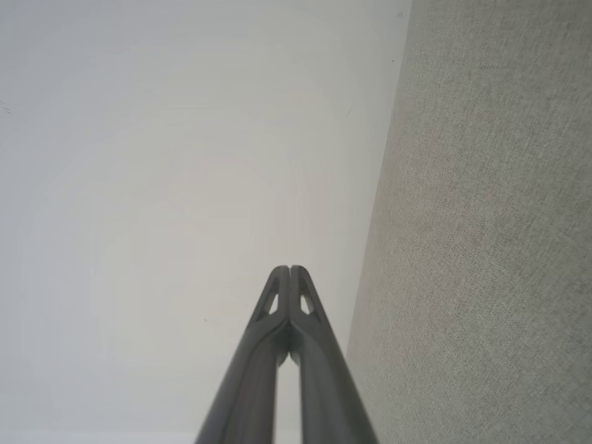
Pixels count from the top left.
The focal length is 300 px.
Prompt: Do you think the white wall at (108,185) or the point at (404,376) is closer to the camera?
Response: It's the point at (404,376).

Prompt: Which sits in front relative to the camera, the point at (501,114) or the point at (439,27)?
Response: The point at (501,114) is nearer the lens.

Prompt: How far away does the point at (166,286) sit from the point where this was shot?
Response: Its depth is about 58.9 cm.

Prompt: Please report the distance between the lens and the point at (65,94).
Response: 44.0 cm, roughly.

Prompt: Where along the depth axis is the point at (396,426), counting from the camera?
Response: Roughly 30.9 cm from the viewpoint.

Prompt: Quick one: depth of the point at (203,301)?
Response: It's roughly 61.3 cm from the lens.

Prompt: Any idea how far the white wall at (108,185) is from the point at (166,286)?
Response: It comes to 21.7 cm.

